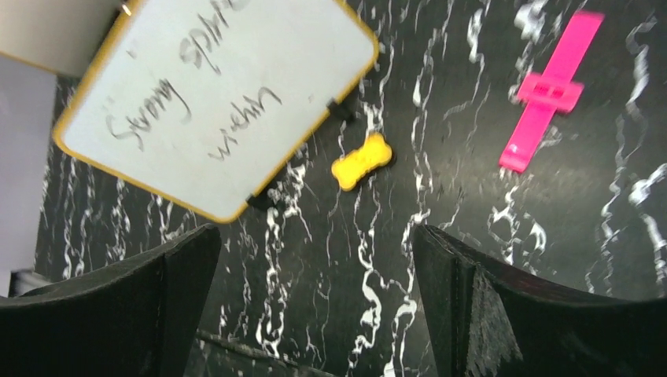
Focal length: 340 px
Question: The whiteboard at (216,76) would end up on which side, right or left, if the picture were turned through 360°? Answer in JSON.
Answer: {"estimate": "left"}

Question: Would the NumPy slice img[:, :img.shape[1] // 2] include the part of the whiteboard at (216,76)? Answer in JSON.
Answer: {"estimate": "yes"}

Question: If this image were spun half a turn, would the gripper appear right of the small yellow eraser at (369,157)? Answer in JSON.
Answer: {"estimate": "yes"}

